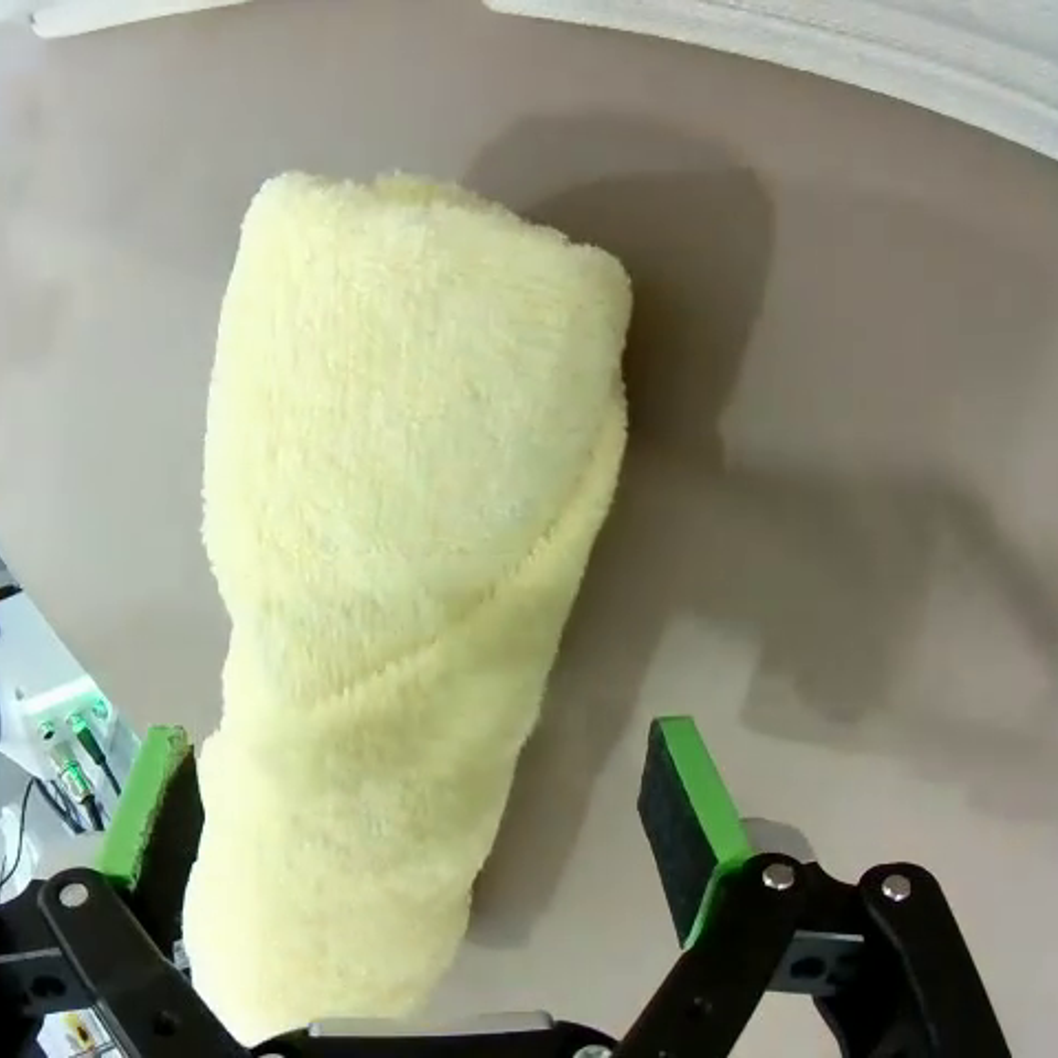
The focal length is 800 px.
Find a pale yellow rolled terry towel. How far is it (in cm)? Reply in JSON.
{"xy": [397, 620], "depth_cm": 13.7}
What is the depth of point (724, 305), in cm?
14.8
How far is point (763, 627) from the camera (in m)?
0.155
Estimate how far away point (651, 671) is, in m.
0.174
